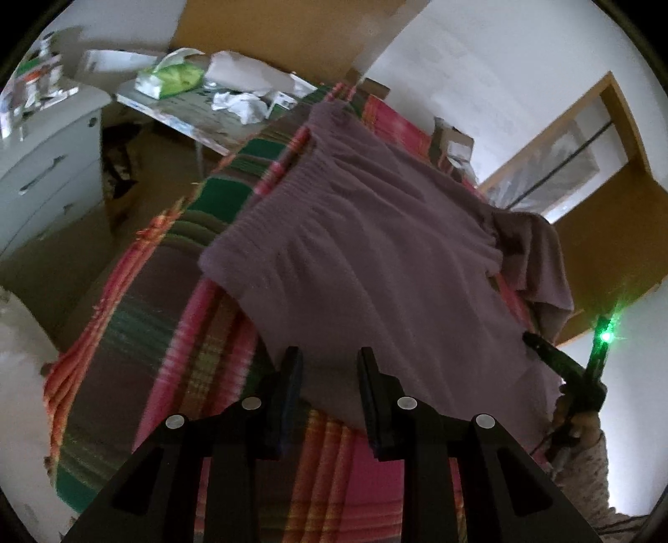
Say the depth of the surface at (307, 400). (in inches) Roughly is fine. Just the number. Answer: 5
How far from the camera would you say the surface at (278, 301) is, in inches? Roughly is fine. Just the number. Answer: 5
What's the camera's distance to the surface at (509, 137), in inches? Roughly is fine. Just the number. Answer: 41
